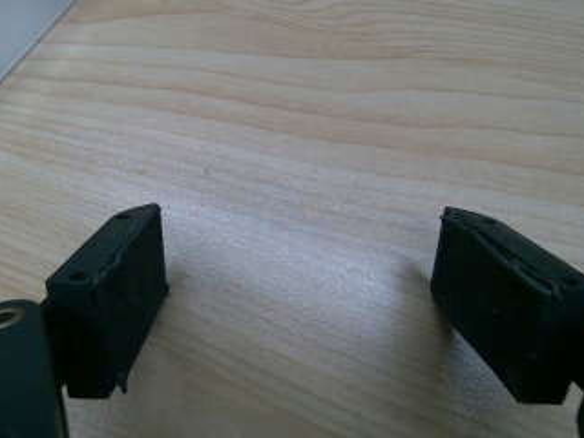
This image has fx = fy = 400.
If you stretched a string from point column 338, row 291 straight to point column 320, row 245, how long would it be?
It's about 0.014 meters.
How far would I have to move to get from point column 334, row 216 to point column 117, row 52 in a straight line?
That's roughly 0.102 meters.
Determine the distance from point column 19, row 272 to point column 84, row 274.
I get 0.059 meters.
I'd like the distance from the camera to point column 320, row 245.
Its depth is about 0.112 meters.
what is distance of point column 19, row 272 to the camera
It's about 0.102 meters away.
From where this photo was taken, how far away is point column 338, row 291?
Close to 0.106 meters.
